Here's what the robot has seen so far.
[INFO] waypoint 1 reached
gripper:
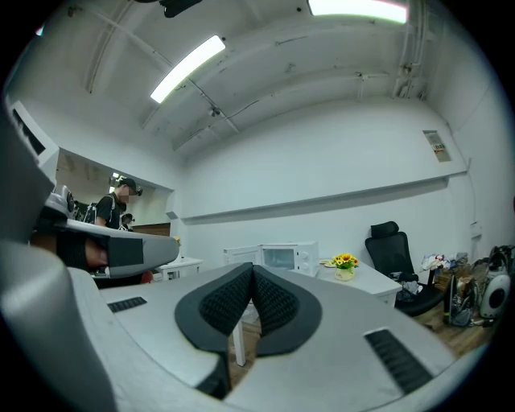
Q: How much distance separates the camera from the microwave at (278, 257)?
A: around 3.9 ft
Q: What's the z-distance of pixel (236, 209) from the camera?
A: around 6.1 ft
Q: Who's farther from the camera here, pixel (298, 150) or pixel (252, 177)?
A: pixel (252, 177)
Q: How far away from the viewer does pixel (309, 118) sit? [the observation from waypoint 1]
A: around 5.3 ft
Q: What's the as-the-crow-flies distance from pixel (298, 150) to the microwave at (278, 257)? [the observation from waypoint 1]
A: around 4.7 ft
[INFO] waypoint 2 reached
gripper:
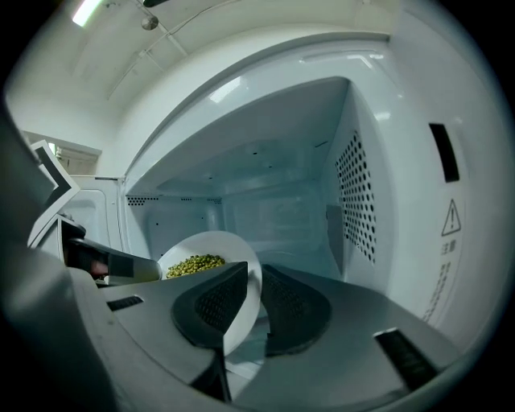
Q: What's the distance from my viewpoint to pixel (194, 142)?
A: around 0.2 ft
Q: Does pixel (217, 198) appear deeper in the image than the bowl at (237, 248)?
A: yes
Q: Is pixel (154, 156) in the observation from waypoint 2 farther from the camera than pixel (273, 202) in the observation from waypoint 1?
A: no
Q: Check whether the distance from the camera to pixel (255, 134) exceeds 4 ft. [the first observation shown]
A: yes
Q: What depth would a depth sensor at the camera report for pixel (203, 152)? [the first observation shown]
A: around 8.7 ft
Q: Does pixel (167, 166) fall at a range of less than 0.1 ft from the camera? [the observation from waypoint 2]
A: no
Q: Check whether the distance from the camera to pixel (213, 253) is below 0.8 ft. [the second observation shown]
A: yes
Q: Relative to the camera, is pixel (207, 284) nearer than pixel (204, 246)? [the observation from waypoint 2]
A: yes
